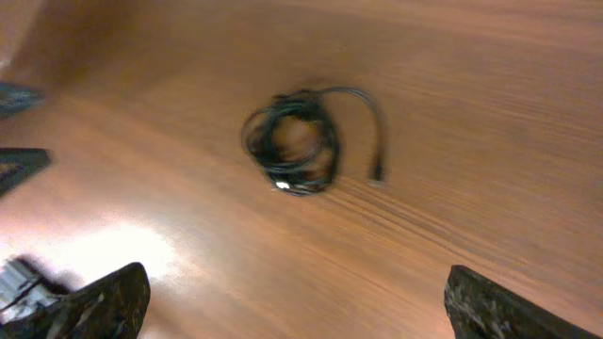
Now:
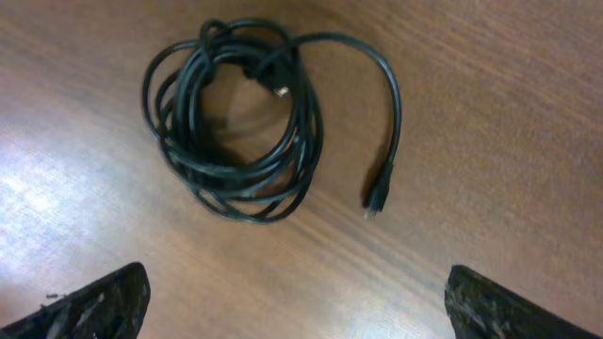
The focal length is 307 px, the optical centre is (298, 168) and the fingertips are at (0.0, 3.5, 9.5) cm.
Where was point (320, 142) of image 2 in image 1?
[338, 146]
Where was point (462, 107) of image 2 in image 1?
[422, 116]
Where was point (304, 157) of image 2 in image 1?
[331, 156]
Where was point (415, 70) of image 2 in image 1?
[389, 100]
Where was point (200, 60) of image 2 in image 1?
[270, 115]
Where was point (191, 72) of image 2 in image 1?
[266, 122]
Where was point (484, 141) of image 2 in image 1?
[439, 132]
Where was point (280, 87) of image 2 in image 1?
[312, 120]
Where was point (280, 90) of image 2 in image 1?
[312, 121]
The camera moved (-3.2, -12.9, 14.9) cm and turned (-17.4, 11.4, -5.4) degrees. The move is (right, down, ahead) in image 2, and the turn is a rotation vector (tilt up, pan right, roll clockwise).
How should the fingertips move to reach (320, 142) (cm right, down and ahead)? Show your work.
In image 1: (338, 146)
Lens distortion: small
With the camera's turn undone = (338, 146) rotated by (17.4, -11.4, 5.4) degrees = (284, 49)
Disparity in y = 49 − 142 = -93 px
Pixels from centre = 49 − 168 = -119 px
Depth = (focal length × move down − pixels from centre × move ahead) ÷ disparity = (307 × (-12.9) − (-119) × 14.9) ÷ (-93) = (-3960.3 − (-1773.1)) ÷ (-93) = -2187.2 ÷ (-93) = 23.5 cm
Right of the camera = (x − centre x) × depth ÷ focal length = (320 − 298) × 23.5 ÷ 307 = 1.7 cm
Down from the camera = (y − centre y) × depth ÷ focal length = (142 − 168) × 23.5 ÷ 307 = -2.0 cm
From the fingertips = (right, down, depth) − fingertips = (1.7, -2.0, 23.5) − (0.0, 3.5, 9.5) = (1.7, -5.5, 14.0) cm
Between the fingers? no
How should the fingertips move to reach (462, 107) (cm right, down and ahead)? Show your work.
In image 1: (422, 116)
Lens distortion: small
With the camera's turn undone = (422, 116) rotated by (17.4, -11.4, 5.4) degrees = (372, 28)
Disparity in x = 372 − 462 = -90 px
Pixels from centre = 372 − 298 = 74 px
Depth = (focal length × move right − pixels from centre × move ahead) ÷ disparity = (307 × (-3.2) − 74 × 14.9) ÷ (-90) = (-982.4 − 1102.6) ÷ (-90) = -2085 ÷ (-90) = 23.2 cm
Right of the camera = (x − centre x) × depth ÷ focal length = (462 − 298) × 23.2 ÷ 307 = 12.4 cm
Down from the camera = (y − centre y) × depth ÷ focal length = (107 − 168) × 23.2 ÷ 307 = -4.6 cm
From the fingertips = (right, down, depth) − fingertips = (12.4, -4.6, 23.2) − (0.0, 3.5, 9.5) = (12.4, -8.1, 13.7) cm
Between the fingers? no
